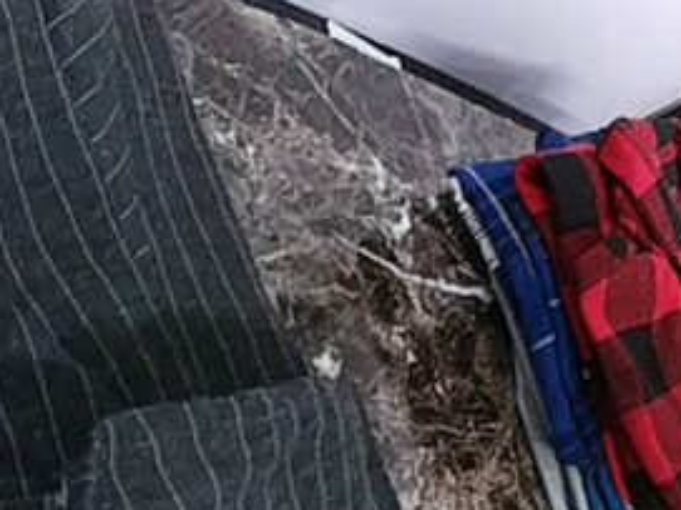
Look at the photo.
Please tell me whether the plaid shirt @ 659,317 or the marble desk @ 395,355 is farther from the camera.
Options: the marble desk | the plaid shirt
the plaid shirt
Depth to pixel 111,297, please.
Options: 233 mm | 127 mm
233 mm
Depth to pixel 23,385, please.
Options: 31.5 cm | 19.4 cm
19.4 cm
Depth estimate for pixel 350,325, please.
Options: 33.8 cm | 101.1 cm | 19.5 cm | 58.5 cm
33.8 cm
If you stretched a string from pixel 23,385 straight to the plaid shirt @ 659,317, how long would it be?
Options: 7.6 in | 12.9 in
12.9 in
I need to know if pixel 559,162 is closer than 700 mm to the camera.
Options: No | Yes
Yes
